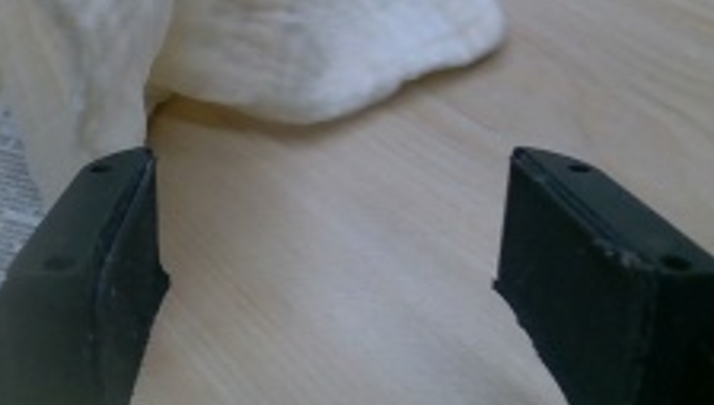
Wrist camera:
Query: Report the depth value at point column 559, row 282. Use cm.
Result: roughly 9.1 centimeters
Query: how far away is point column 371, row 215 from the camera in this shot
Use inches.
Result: roughly 6.5 inches
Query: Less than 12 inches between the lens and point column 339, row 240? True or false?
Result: true
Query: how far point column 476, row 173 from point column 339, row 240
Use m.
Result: roughly 0.036 meters
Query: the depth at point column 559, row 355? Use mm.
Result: roughly 93 millimeters
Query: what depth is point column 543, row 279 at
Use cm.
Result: roughly 9.6 centimeters
